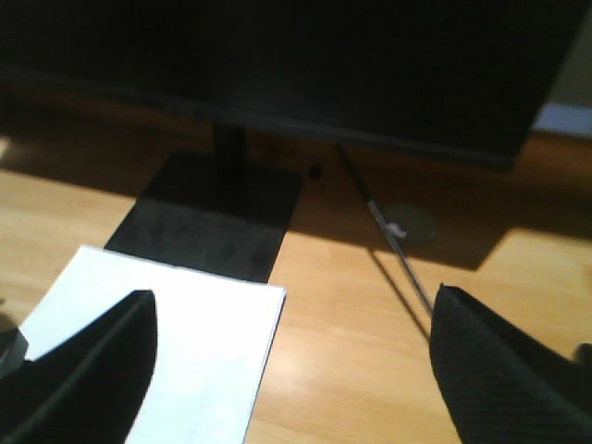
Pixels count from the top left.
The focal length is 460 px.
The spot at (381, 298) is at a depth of 0.462 m.
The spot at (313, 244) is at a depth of 0.510 m.
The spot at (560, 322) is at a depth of 0.451 m.
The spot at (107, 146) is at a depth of 0.616 m.
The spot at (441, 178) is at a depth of 0.596 m.
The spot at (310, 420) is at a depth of 0.370 m.
